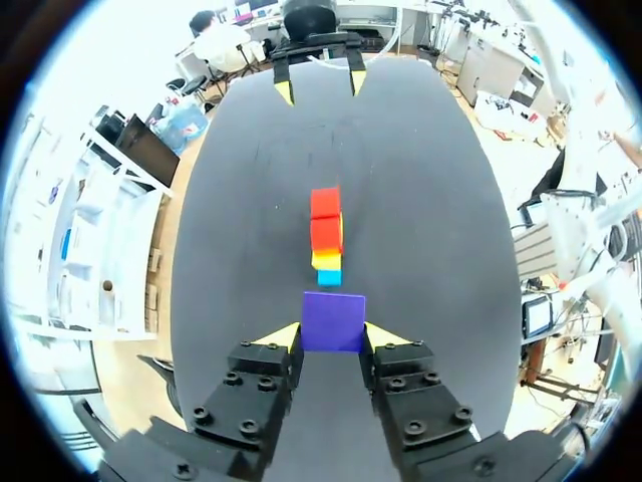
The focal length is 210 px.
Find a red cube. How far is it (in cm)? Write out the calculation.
Pixel: (324, 200)
Opposite edges: (311, 204), (339, 201)
Size in pixels = √((339 − 311)² + (204 − 201)²) = 28 px
Real size ≈ 3.0 cm
Distance = focal length × real size / size in pixels = 210 × 3.0 / 28 = 22.5 cm
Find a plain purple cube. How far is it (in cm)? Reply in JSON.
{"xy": [333, 318], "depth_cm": 9.4}
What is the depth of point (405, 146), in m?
0.367
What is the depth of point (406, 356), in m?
0.074
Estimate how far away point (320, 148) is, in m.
0.383
